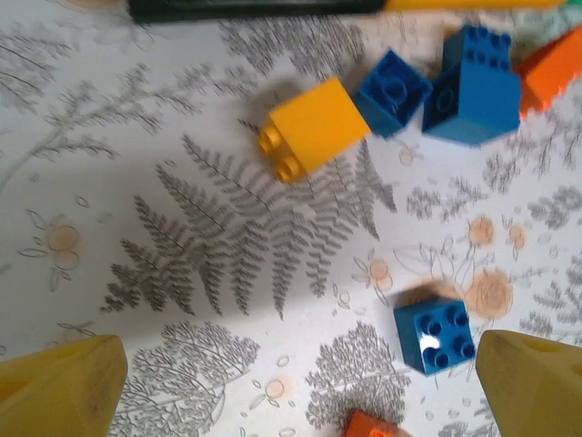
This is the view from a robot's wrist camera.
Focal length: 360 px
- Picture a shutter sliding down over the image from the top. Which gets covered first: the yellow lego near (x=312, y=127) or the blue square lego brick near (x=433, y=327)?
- The yellow lego.
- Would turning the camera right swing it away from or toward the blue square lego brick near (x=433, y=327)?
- Toward.
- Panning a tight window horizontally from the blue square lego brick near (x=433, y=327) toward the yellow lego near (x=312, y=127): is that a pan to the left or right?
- Left.
